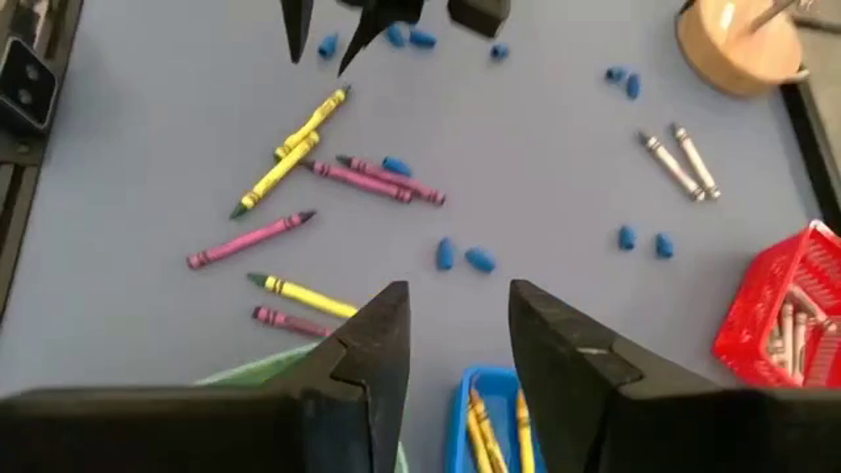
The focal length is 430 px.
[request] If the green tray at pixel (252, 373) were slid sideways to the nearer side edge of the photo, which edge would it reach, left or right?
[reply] left
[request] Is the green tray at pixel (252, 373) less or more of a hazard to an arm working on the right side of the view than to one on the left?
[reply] less
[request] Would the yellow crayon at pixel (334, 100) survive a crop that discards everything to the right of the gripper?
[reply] yes
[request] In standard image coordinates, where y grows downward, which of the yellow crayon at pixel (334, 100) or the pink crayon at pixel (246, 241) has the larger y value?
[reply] the pink crayon
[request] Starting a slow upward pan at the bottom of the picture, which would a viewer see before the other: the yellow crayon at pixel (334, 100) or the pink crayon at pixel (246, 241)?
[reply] the pink crayon
